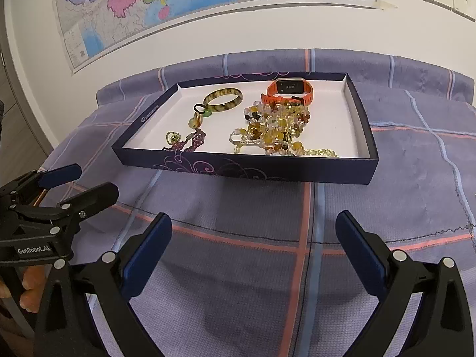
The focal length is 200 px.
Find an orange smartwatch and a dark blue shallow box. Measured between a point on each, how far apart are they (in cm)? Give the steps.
Orange smartwatch: pixel (294, 85), depth ≈ 28.5 cm
Dark blue shallow box: pixel (272, 167), depth ≈ 17.2 cm
Gap across the image ≈ 12.3 cm
Depth gap = 28.5 - 17.2 = 11.3 cm
Total distance = √(gap across the image² + depth gap²) = √(12.3² + 11.3²) = 16.7 cm
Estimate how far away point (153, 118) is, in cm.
29.6
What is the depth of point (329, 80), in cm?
28.1
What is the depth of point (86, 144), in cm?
30.9
